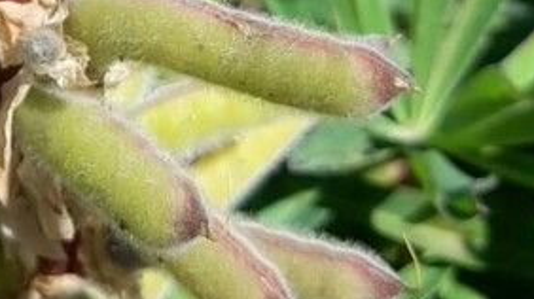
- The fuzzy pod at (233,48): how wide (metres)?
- ~0.009 m.
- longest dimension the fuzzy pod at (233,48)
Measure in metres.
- ~0.040 m.
